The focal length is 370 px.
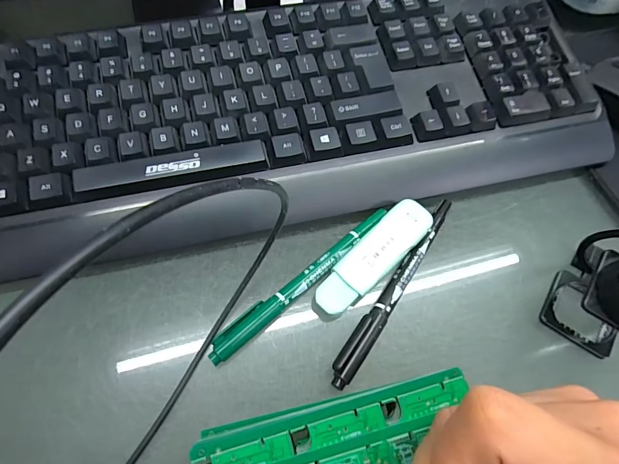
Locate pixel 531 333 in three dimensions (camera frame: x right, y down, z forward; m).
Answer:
(0.131, 0.061, 0.232)

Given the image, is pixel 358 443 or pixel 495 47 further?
pixel 495 47

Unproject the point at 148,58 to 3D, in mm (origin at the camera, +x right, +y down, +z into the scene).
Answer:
(-105, -112, 236)

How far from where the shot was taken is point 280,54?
25.2cm

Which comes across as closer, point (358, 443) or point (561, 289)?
point (358, 443)

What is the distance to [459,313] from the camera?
0.232 meters

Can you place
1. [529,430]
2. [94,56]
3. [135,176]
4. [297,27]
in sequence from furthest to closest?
[297,27]
[94,56]
[135,176]
[529,430]

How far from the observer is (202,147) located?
22.2 cm

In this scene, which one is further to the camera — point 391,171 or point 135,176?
point 391,171

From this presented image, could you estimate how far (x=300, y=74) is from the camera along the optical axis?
0.249 metres

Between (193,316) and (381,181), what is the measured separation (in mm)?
145

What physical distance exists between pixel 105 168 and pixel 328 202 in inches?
5.37

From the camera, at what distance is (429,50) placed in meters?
0.273

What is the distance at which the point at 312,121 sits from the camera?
239mm

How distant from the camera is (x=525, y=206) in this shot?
0.894 ft

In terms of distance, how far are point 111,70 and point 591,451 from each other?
28.7cm

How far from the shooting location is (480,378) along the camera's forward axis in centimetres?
21.6

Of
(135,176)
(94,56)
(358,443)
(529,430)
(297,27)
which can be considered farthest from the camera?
(297,27)

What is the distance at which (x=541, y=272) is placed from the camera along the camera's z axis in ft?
0.822

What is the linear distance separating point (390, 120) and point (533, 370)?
0.172 metres

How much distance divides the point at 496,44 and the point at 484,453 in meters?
0.277

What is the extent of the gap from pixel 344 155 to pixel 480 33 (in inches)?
5.68

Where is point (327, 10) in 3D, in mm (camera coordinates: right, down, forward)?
(11, -157, 272)
